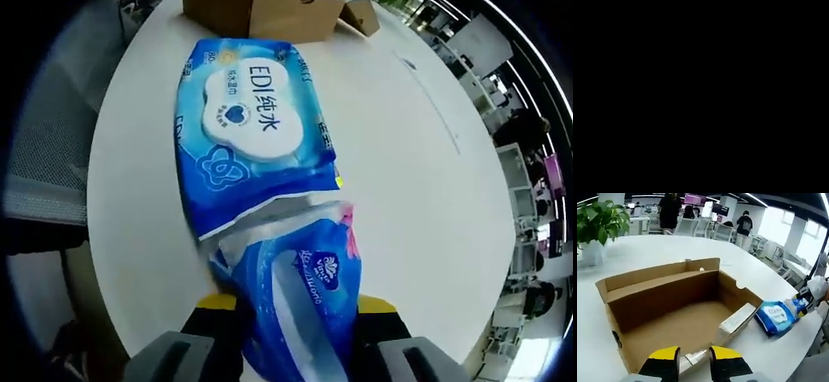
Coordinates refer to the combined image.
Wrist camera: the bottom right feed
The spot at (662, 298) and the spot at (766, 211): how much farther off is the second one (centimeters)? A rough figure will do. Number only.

411

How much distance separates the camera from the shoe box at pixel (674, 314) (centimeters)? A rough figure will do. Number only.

28

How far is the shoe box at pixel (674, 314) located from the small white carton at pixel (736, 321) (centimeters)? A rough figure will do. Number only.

15

